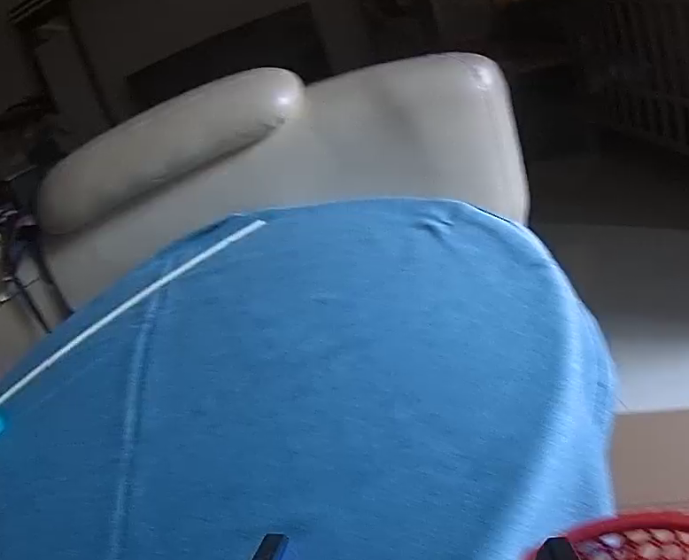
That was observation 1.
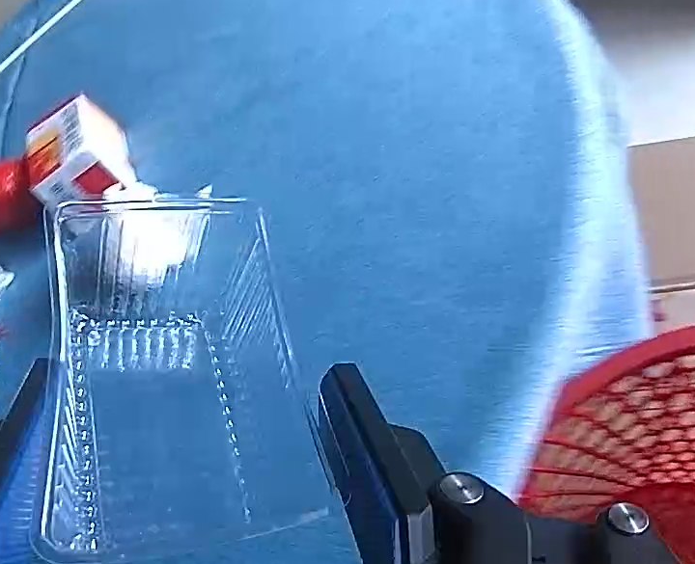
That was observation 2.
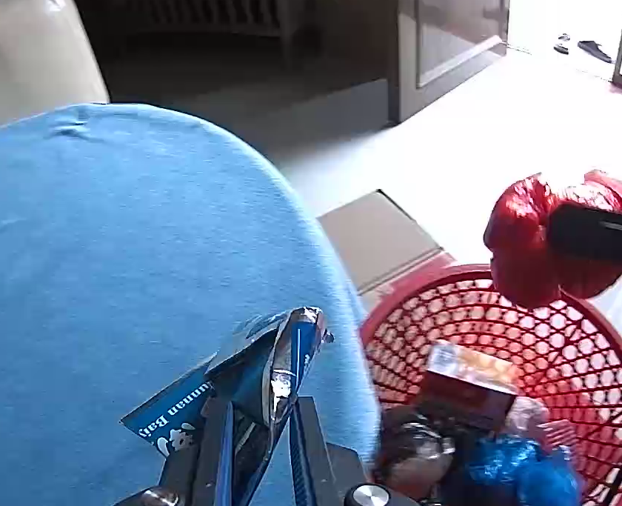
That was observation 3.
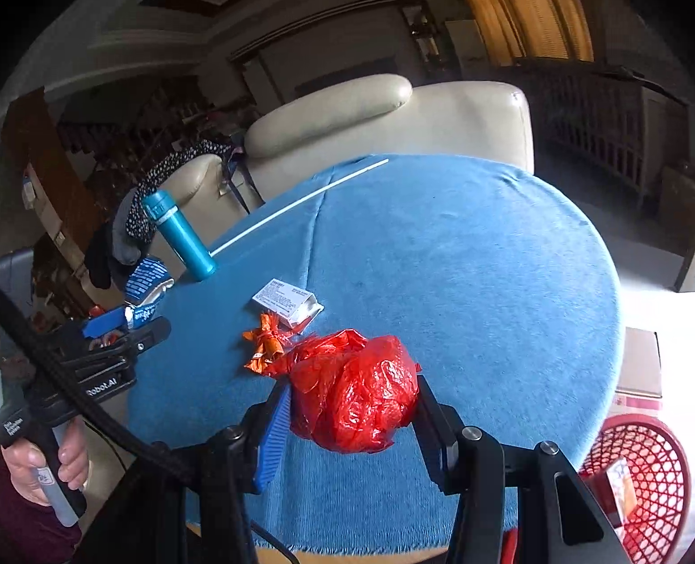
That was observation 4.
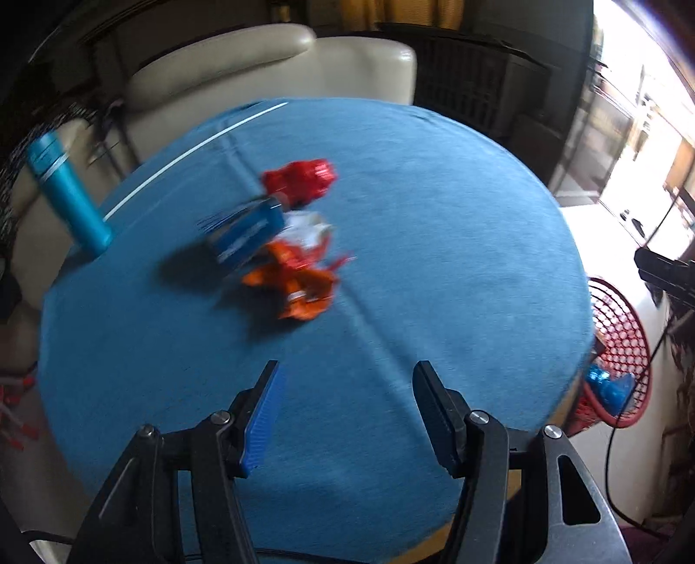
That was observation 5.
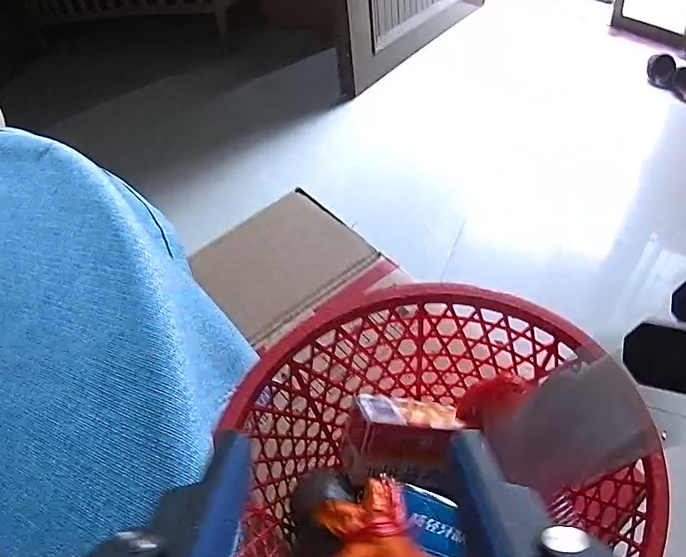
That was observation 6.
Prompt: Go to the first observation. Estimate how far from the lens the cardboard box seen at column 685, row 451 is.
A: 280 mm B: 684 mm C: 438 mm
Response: C

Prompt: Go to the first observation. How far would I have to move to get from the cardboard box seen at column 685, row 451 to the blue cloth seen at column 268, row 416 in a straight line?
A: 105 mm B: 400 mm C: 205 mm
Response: B

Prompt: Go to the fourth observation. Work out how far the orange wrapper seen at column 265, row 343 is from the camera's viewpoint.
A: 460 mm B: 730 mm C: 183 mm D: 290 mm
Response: D

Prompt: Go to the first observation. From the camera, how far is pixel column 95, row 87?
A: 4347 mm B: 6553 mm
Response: A

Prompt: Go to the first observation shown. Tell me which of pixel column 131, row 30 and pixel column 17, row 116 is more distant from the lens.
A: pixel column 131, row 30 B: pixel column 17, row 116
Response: A

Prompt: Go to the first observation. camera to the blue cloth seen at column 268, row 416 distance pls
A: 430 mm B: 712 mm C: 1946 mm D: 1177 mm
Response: A

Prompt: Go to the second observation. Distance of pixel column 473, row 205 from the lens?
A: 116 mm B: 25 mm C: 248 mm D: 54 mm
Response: C

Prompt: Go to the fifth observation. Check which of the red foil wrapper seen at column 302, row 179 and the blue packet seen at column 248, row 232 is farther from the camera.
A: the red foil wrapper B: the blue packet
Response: A

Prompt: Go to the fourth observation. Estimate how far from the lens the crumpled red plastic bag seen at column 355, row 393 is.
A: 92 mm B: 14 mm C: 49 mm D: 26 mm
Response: A

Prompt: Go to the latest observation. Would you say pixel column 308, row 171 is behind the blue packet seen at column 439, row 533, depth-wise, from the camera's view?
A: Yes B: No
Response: A

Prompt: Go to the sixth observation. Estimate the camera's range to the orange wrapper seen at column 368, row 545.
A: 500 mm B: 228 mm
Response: B

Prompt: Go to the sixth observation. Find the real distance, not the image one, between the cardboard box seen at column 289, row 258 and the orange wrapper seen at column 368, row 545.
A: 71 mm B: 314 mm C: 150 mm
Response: B

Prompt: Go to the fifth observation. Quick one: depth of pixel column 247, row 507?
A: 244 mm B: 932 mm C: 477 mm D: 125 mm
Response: D

